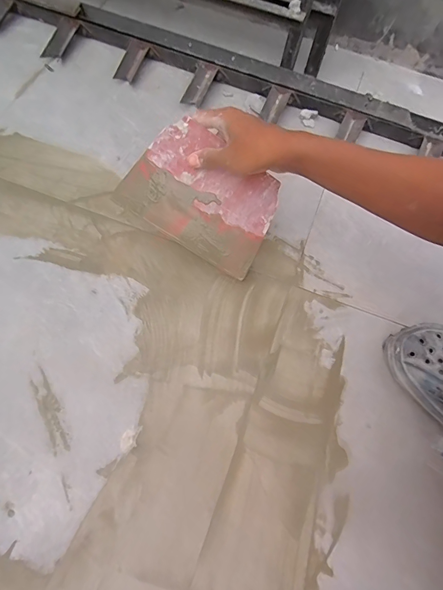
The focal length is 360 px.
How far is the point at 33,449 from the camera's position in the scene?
440 mm

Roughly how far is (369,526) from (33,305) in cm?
52.7

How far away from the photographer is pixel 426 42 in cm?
70.7

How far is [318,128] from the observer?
0.695 meters

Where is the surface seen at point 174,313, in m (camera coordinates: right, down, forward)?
(-0.068, 0.027, 0.522)

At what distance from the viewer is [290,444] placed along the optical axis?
0.459 m

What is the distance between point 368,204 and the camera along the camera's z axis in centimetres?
38.7

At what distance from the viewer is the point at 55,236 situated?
56.1cm

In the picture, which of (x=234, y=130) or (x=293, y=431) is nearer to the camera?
(x=234, y=130)

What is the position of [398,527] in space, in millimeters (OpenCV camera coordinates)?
(213, 280, 429)

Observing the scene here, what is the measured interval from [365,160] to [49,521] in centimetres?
52.7

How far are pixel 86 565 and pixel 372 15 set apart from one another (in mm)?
1007

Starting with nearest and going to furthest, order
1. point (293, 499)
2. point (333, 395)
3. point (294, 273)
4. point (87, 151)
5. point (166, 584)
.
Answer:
point (166, 584) < point (293, 499) < point (333, 395) < point (294, 273) < point (87, 151)

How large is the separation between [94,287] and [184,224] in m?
0.165

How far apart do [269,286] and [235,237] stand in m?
0.099

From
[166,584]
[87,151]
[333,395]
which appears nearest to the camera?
[166,584]

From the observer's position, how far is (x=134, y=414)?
0.465 metres

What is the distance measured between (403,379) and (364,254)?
20.5 centimetres

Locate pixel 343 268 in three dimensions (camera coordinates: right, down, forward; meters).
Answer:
(0.194, -0.042, 0.566)

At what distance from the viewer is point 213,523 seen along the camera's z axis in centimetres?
42.5

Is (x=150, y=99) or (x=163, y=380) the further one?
(x=150, y=99)

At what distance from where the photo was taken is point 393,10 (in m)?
0.682

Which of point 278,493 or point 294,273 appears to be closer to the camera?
point 278,493
